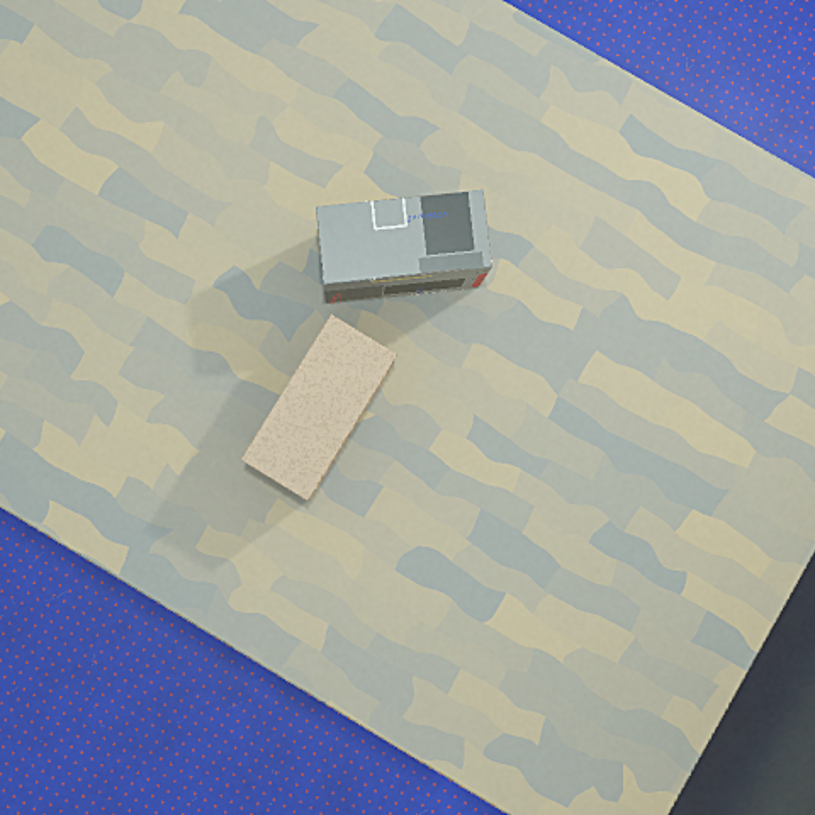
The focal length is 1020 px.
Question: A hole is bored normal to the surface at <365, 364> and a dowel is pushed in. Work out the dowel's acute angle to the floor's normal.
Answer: About 0°.

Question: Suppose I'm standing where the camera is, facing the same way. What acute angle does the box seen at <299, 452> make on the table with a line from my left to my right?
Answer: About 59°.

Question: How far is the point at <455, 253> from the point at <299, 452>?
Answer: About 8.4in.

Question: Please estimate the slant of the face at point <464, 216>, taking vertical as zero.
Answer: About 90°.

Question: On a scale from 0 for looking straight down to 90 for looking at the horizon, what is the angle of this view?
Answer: About 5°.

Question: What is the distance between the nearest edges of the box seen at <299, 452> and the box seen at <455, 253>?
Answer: About 0.9in.

